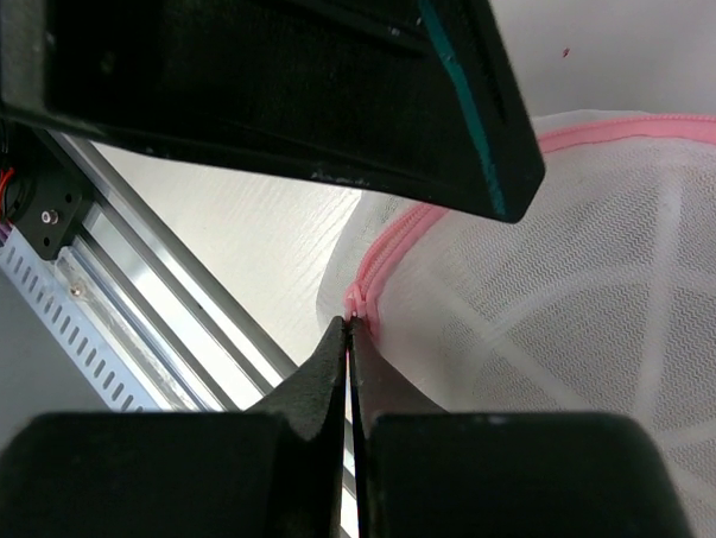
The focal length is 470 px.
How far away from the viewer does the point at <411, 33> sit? 69 millimeters.
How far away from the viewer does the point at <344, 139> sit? 74 millimeters.
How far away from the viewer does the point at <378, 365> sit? 105 millimeters.
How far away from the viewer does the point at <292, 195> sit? 254 millimeters.
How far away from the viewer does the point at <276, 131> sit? 73 millimeters.
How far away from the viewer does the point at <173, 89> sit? 66 millimeters.
